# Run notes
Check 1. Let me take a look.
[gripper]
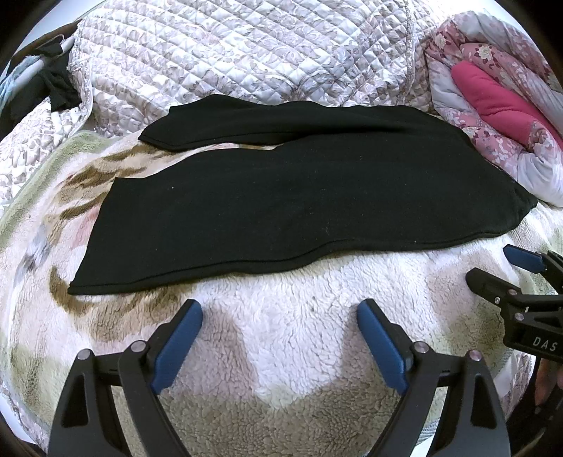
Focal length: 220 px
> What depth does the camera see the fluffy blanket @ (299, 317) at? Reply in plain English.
About 10.7 cm from the camera.
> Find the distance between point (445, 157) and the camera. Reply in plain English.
Around 20.3 cm.
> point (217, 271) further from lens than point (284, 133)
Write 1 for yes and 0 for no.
0
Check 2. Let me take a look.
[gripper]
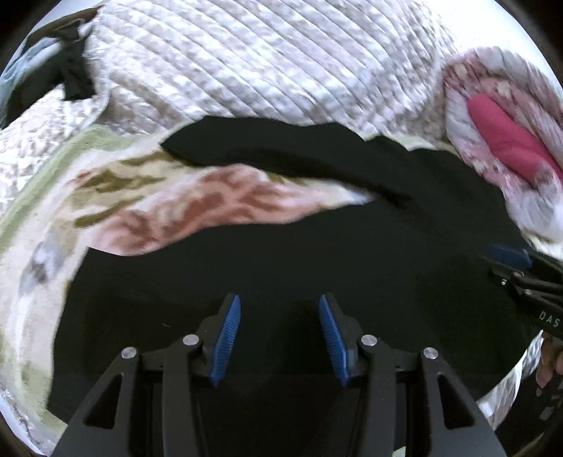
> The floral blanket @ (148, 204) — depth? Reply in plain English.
I'd say 21.1 cm.
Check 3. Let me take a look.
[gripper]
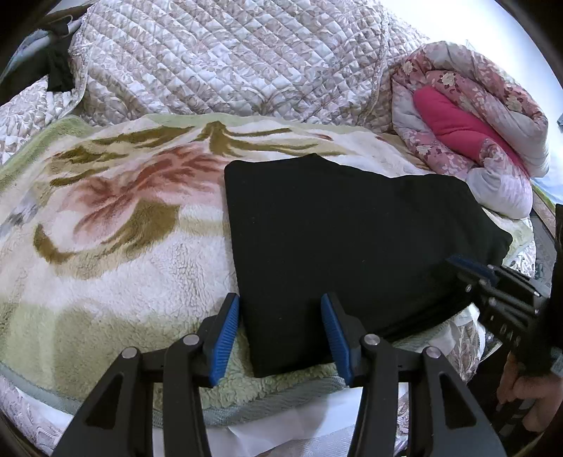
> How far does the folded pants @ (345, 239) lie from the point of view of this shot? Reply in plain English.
Somewhere near 15.8 cm.
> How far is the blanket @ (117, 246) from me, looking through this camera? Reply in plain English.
Maybe 13.2 cm.
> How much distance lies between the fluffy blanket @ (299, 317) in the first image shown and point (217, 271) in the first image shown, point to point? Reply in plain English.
Approximately 5.4 cm.
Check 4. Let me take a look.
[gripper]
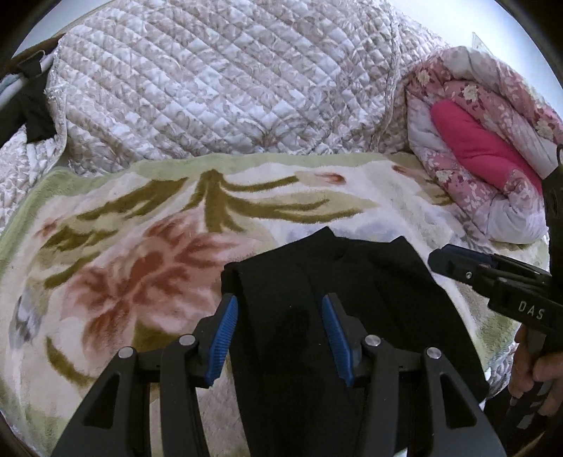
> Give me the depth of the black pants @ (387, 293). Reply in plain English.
15.7 cm, roughly.
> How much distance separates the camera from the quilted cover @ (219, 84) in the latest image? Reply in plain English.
Estimated at 32.9 cm.
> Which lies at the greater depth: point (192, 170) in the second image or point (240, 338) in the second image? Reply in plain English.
Point (192, 170) in the second image, by depth.
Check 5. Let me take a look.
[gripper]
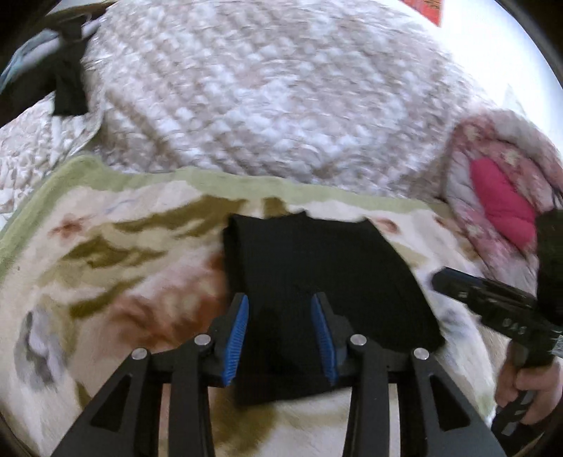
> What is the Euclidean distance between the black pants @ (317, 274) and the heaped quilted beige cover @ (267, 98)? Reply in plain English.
I get 31.8 cm.
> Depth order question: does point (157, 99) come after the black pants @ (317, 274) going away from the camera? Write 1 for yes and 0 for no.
1
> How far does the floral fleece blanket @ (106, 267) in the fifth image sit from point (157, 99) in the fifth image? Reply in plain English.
Looks like 29.9 cm.
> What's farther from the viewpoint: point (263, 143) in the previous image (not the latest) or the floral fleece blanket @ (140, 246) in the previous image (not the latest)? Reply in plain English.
The farther one is point (263, 143) in the previous image (not the latest).
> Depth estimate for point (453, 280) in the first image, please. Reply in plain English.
That's 11.3 cm.
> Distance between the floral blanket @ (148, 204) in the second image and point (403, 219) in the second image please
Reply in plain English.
Close to 27.2 cm.
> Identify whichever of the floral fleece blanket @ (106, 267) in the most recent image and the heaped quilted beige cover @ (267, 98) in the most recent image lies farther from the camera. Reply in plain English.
It would be the heaped quilted beige cover.
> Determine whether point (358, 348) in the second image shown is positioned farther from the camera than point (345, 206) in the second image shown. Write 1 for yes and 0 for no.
0
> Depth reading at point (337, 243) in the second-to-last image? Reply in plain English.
Somewhere near 22.0 cm.
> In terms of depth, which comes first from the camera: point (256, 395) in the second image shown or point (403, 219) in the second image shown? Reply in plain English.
Going with point (256, 395) in the second image shown.
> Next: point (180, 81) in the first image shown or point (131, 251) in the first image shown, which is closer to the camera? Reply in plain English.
Pretty sure it's point (131, 251) in the first image shown.
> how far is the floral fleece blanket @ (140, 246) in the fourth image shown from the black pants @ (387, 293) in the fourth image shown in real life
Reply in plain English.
I'd say 26.1 cm.
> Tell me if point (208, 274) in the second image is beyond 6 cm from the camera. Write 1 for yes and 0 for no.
1
